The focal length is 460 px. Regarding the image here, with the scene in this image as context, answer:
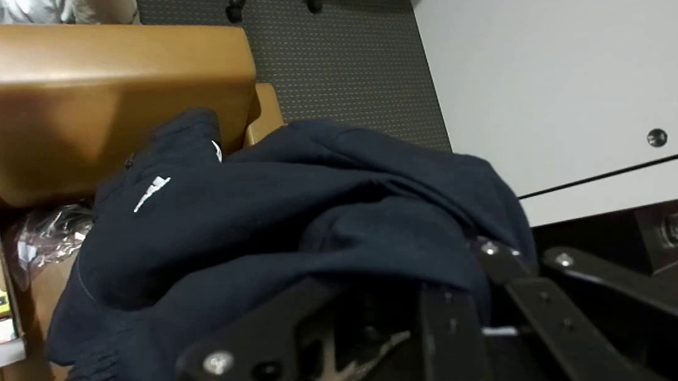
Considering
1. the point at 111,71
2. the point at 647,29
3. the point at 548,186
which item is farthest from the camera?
the point at 548,186

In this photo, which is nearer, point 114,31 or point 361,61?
point 114,31

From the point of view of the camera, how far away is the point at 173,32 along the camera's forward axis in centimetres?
103.8

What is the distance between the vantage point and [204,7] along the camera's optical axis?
213.2cm

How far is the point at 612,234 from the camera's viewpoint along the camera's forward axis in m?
1.63

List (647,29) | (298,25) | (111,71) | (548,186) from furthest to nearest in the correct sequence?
(298,25) → (548,186) → (647,29) → (111,71)

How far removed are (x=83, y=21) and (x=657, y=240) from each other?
1.90 m

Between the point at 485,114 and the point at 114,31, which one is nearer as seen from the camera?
the point at 114,31

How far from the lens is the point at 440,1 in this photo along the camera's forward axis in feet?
7.57

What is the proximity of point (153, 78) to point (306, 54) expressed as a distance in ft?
4.16

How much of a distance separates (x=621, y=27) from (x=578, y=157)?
18.04 inches

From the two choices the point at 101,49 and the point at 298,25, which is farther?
the point at 298,25

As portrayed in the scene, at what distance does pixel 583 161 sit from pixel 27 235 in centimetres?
172.0

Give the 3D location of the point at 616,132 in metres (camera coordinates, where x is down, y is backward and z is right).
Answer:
(-0.200, -1.519, 0.945)

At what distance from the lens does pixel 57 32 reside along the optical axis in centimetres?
92.9

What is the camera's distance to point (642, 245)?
155.3 cm

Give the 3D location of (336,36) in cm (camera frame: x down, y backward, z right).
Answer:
(-76.2, -225.7, -1.3)

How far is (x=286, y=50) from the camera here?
2.13m

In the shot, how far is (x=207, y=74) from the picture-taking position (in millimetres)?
1044

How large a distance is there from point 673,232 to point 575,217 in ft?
1.12

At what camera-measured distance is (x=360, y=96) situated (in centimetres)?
220.8

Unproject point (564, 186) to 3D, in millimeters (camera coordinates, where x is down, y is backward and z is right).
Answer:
(-14, -1702, 858)

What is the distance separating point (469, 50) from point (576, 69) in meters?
0.59
